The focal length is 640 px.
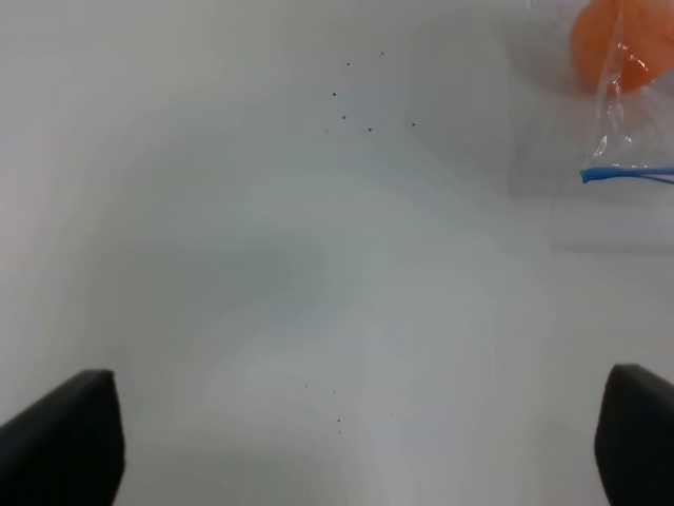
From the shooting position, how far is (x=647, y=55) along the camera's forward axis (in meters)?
0.474

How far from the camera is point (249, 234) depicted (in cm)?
42.4

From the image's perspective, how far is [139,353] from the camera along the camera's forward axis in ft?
1.235

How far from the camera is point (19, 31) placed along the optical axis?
547 mm

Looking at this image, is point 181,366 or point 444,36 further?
point 444,36

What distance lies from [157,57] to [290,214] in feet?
0.652

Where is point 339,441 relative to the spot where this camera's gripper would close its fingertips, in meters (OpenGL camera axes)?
(-0.005, -0.068, -0.218)

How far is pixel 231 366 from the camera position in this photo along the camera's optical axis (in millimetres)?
370

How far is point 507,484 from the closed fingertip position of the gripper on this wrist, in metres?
0.233

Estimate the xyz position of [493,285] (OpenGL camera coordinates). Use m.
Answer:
(0.094, -0.018, -0.398)

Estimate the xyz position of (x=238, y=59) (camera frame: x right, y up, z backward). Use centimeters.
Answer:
(-8.5, 16.0, -52.2)

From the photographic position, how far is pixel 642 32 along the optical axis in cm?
47.1

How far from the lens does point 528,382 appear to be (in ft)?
1.181

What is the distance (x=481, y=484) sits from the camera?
0.326 metres

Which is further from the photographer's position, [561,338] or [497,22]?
[497,22]

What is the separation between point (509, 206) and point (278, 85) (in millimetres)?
203

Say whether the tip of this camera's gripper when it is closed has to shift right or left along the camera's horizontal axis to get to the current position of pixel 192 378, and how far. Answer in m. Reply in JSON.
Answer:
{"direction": "left", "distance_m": 0.089}

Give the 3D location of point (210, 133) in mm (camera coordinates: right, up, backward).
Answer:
(-98, 92, -475)

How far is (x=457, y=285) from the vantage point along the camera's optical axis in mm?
399

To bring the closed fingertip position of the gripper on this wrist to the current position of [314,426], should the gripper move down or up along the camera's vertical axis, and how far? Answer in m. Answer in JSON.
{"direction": "down", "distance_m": 0.062}

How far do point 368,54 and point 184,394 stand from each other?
1.022 ft

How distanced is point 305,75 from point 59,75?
7.71 inches

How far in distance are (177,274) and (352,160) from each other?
147 mm

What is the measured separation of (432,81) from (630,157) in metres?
0.157

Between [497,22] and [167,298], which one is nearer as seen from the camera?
[167,298]
